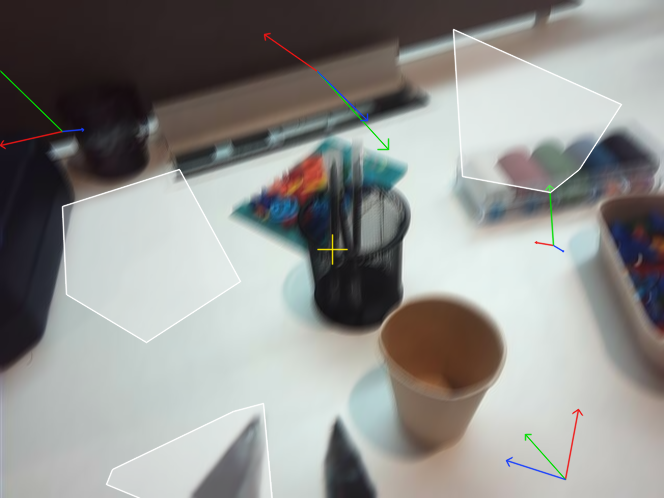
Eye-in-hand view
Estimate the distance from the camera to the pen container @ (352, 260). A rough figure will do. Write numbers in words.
Thirty-five centimetres
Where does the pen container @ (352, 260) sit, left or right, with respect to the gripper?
Right
